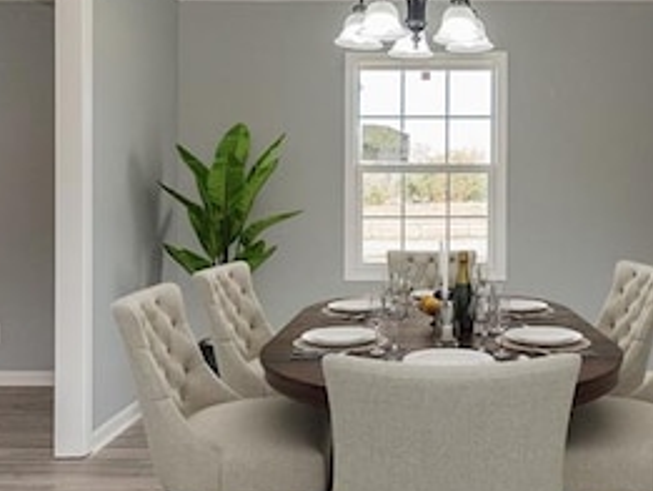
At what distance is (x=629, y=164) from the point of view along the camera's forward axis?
5.13m

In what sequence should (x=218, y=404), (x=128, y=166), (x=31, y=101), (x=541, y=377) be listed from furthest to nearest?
(x=31, y=101) → (x=128, y=166) → (x=218, y=404) → (x=541, y=377)

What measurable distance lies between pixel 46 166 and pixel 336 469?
4.38 metres

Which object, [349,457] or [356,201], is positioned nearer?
[349,457]

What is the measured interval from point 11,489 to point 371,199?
2.70 m

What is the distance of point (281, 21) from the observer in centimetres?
536

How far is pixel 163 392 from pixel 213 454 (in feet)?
0.78

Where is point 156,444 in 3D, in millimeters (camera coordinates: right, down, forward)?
(-492, 589, 2559)

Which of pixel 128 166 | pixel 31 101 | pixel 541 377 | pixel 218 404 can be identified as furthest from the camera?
pixel 31 101

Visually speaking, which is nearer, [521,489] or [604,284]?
[521,489]

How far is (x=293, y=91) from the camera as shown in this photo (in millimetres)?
5380

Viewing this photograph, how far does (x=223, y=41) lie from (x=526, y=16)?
1.97 m

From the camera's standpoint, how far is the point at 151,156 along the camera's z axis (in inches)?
197

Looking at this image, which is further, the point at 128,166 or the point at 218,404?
the point at 128,166

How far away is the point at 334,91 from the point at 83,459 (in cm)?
265

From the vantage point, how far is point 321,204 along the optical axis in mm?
5411

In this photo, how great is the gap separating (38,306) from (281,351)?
11.4ft

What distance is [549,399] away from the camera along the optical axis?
1.63m

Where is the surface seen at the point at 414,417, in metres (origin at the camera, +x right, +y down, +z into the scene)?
(0.18, 0.34, 1.62)

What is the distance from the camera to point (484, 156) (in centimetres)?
531

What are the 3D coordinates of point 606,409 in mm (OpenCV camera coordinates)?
(938, 546, 2668)

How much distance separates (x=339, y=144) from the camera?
5.37 m

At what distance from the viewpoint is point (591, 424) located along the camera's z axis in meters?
2.56
